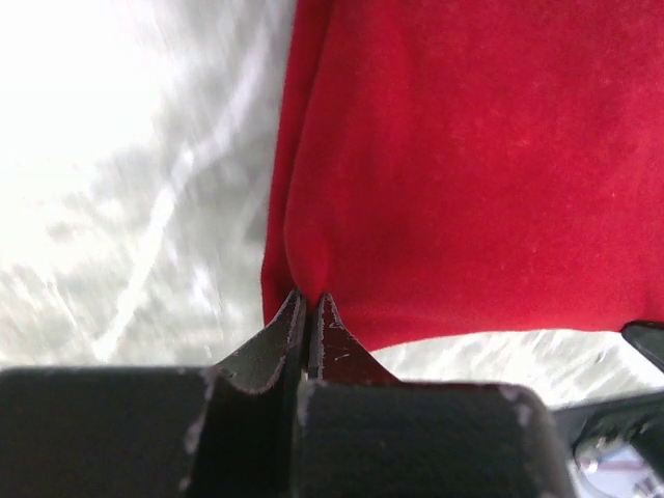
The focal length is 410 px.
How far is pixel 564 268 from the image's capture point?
21.9cm

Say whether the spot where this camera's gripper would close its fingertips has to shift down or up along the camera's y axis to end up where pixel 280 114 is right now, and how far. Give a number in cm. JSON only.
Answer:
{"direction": "up", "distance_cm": 6.5}

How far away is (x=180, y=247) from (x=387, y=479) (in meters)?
0.150

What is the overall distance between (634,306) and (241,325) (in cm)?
23.1

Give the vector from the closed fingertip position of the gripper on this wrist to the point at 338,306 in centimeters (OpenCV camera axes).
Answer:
(1.0, 0.7, 3.7)

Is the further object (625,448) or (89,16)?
(625,448)

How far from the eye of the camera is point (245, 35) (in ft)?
0.409

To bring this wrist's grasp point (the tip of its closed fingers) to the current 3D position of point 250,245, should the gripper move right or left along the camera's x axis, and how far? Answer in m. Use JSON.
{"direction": "left", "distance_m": 0.028}

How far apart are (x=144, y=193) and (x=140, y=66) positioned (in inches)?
1.71

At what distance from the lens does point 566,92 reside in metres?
0.164

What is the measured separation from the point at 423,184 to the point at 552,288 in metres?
0.112

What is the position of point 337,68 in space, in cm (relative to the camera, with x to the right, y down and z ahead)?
(0.2, -6.1, 13.6)

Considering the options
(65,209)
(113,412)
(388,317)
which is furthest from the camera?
(388,317)

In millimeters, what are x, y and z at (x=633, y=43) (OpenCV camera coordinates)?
(118, -82, 157)

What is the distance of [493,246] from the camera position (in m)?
0.198

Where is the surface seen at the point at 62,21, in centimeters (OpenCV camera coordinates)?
(-7.3, -6.3, 11.0)

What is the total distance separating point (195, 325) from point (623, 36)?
215 millimetres

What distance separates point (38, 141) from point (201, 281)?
0.078 metres

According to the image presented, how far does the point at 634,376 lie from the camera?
1.294 ft

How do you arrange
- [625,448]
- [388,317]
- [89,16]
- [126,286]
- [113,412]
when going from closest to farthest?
[113,412] → [89,16] → [126,286] → [388,317] → [625,448]

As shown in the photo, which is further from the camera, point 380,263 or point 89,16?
point 380,263

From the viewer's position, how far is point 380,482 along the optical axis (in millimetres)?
29

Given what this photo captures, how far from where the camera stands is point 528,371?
0.321 meters

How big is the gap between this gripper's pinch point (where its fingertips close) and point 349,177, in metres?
0.049

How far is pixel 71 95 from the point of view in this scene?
12.1cm

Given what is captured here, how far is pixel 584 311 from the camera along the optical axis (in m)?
0.242
